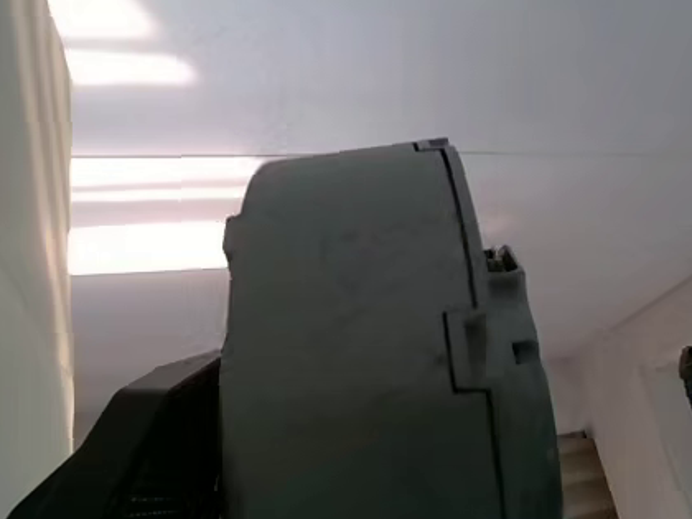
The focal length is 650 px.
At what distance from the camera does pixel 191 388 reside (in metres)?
0.085

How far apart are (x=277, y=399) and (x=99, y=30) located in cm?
83.0

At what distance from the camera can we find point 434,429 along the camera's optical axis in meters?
0.073

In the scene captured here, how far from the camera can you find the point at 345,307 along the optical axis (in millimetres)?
83

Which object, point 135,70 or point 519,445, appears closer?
point 519,445

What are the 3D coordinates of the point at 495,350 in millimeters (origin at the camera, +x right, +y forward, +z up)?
(19, 81, -12)

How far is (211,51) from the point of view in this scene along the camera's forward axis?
839 mm

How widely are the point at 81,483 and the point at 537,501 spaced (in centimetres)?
4.9

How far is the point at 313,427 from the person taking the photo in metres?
0.075

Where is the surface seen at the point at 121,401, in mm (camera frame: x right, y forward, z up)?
(-27, 79, -17)

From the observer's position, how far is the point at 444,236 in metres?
0.091

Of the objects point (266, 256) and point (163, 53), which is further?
point (163, 53)

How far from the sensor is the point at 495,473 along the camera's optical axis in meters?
0.069

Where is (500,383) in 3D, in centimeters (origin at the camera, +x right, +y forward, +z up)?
(1.9, 7.9, -1.5)

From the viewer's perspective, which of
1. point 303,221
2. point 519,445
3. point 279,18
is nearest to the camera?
point 519,445

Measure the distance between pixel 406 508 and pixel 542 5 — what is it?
867 mm

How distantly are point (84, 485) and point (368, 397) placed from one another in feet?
0.103

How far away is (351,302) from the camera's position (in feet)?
0.274

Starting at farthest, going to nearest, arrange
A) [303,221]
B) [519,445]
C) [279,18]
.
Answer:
1. [279,18]
2. [303,221]
3. [519,445]

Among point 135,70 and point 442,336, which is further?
point 135,70

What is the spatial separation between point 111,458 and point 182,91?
2.816ft

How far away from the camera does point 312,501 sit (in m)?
0.072
